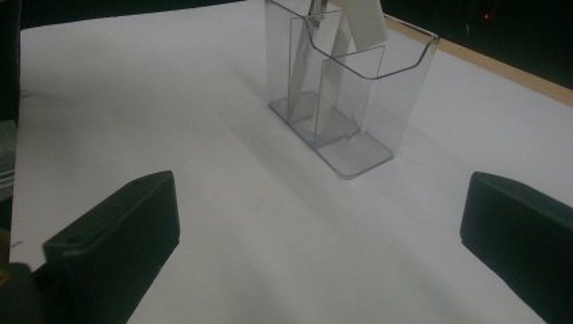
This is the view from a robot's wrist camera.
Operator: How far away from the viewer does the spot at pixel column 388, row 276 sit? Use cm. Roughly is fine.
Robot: about 17 centimeters
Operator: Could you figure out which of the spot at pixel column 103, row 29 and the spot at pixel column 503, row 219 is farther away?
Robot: the spot at pixel column 103, row 29
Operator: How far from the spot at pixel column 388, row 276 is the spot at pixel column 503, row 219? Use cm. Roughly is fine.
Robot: about 12 centimeters
